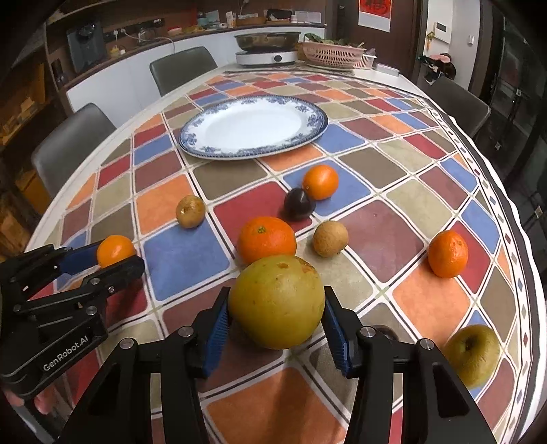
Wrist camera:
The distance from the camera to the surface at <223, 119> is 0.301 meters.
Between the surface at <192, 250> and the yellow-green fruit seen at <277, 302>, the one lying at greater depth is the surface at <192, 250>.
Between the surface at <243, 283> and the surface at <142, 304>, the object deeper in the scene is the surface at <142, 304>.
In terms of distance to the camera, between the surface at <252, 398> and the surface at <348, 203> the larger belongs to the surface at <348, 203>.
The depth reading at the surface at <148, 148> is 0.279 meters.
